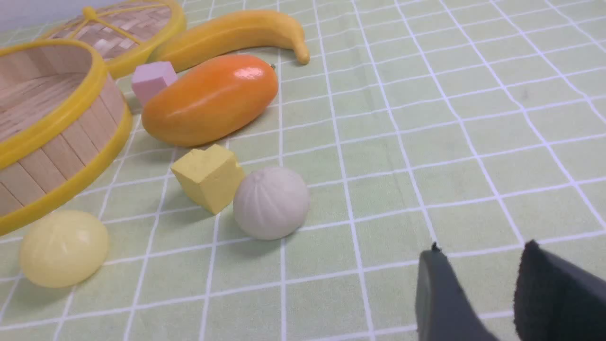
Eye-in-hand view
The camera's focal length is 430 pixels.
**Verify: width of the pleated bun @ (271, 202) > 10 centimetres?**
No.

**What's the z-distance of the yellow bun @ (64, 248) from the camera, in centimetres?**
Around 27.6 centimetres.

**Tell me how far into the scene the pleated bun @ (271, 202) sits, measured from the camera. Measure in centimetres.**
Around 26.9 centimetres.

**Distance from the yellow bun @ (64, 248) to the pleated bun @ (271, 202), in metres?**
Around 0.136 metres.

